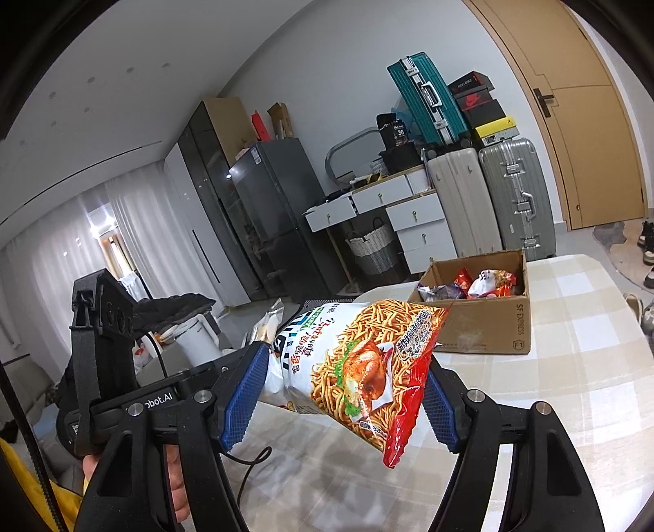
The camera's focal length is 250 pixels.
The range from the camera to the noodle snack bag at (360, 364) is 9.5 cm.
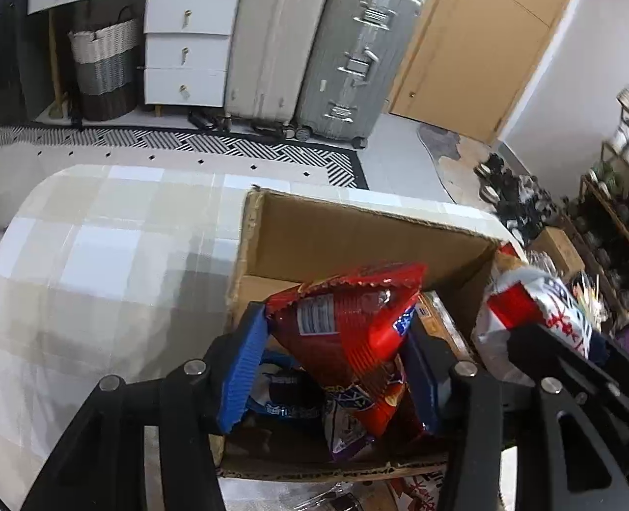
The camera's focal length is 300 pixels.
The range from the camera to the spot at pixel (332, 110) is 123.6 cm.
